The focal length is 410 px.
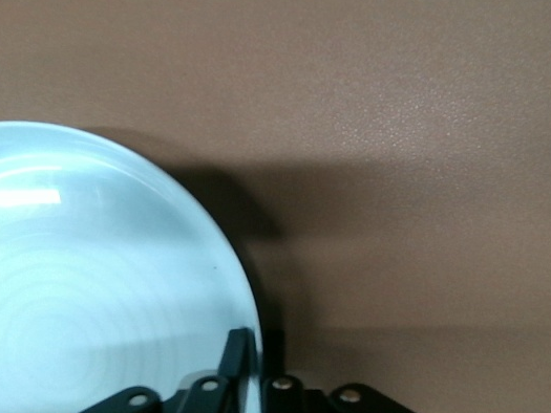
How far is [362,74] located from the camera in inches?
5.73

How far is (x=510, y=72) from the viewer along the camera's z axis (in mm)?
140

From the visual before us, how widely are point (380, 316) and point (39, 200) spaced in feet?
0.456

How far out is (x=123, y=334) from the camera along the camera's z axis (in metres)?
0.163

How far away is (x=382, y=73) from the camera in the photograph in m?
0.145

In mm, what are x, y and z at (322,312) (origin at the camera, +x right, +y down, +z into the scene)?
(18, 41, 157)

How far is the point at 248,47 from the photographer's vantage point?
0.149 meters

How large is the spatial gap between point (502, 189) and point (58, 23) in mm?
178

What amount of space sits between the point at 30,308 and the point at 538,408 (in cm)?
20.1

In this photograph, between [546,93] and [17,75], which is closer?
[546,93]

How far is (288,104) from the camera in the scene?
5.89 inches

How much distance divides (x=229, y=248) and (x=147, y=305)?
0.135 ft

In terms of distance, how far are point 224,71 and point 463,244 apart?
0.109 metres

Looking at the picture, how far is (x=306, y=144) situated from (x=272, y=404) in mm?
88

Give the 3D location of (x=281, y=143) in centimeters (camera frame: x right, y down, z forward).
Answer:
(0.2, -2.4, 15.1)

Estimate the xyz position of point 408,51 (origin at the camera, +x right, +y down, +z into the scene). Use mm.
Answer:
(47, -55, 143)

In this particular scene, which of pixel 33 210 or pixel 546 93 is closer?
pixel 546 93

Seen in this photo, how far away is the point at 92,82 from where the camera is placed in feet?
0.516

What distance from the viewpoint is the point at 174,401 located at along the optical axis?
119 mm

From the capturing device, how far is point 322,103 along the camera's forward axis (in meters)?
0.148
